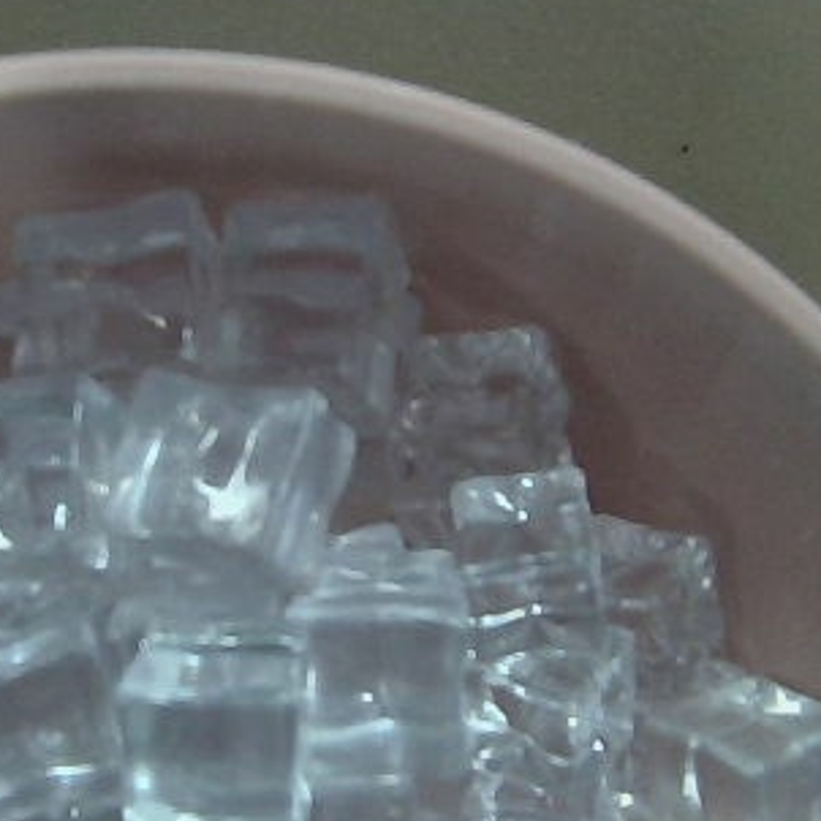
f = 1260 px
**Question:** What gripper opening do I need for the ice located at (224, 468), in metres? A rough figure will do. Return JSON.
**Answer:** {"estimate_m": 0.03}

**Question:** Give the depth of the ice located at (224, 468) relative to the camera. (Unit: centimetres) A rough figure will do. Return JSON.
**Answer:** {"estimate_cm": 15}

